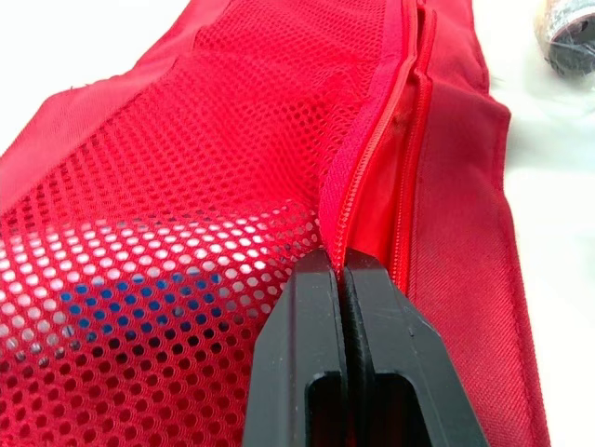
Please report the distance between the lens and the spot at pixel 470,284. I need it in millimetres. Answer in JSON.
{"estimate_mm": 107}

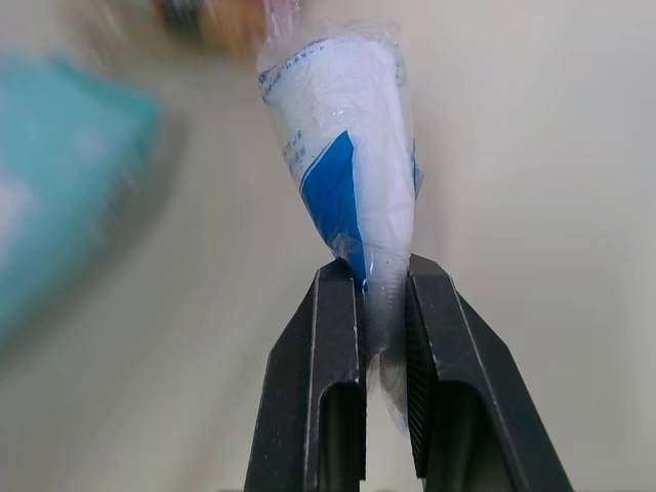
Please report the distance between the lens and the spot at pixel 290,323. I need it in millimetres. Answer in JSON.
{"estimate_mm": 68}

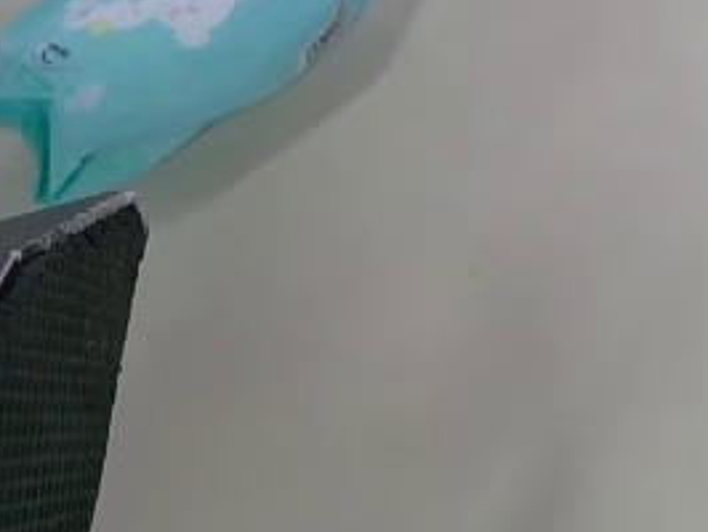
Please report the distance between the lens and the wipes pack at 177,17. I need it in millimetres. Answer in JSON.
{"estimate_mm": 211}

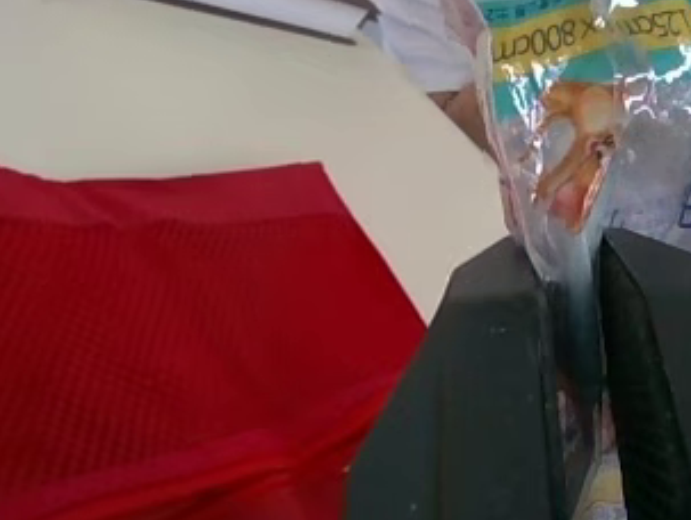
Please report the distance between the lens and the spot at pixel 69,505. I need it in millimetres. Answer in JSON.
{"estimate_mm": 240}

